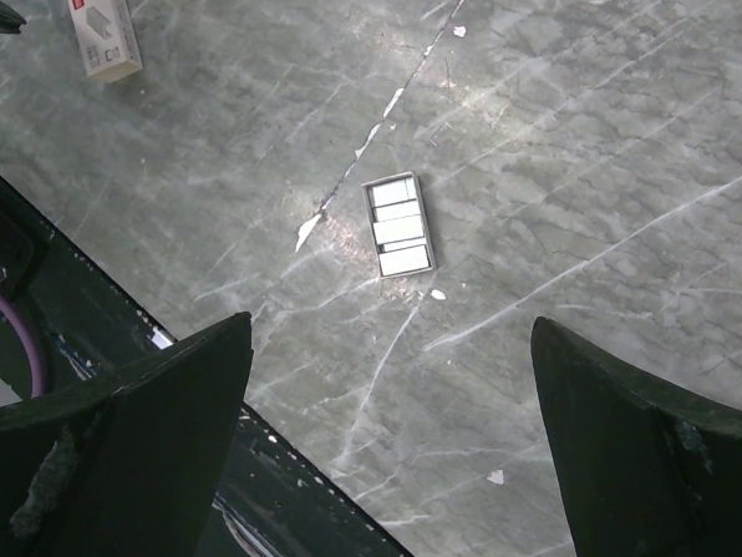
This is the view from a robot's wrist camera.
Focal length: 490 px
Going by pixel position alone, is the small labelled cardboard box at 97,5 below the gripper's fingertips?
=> no
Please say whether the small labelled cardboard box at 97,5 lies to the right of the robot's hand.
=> no
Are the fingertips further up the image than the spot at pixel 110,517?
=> yes
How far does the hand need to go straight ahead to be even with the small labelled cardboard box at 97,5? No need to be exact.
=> 24 cm
